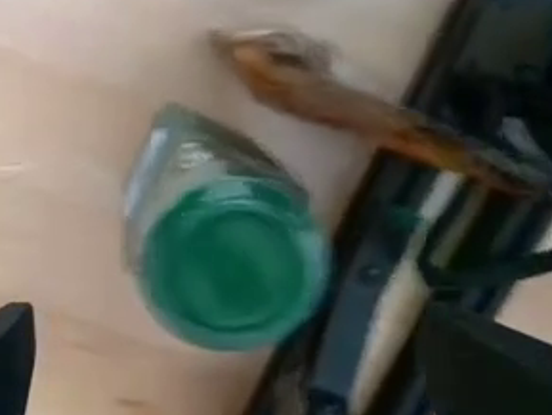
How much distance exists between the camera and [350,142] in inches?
10.06

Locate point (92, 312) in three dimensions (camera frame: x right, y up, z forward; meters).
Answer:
(-0.078, -0.045, 0.257)

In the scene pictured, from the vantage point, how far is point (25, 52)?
0.222 m

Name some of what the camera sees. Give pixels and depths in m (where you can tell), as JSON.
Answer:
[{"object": "green-capped jar", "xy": [226, 255], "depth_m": 0.142}, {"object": "packet", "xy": [373, 106]}, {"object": "black rail", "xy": [354, 337], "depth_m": 0.244}]

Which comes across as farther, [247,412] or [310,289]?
[247,412]

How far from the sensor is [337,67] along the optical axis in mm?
246

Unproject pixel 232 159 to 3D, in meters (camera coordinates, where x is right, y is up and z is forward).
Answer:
(-0.011, 0.012, 0.153)

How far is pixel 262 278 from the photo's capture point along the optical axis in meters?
0.146

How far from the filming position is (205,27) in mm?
233

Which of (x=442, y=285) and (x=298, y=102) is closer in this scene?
(x=298, y=102)

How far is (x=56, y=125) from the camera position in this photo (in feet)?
0.760

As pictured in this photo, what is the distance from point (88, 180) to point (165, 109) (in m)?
0.041

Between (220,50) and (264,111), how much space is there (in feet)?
0.095

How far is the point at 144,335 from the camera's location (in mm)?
264

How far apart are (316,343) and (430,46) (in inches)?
4.78

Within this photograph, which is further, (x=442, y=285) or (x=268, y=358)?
(x=268, y=358)

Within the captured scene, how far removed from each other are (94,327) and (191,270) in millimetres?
136

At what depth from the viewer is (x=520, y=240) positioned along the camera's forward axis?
0.263 meters
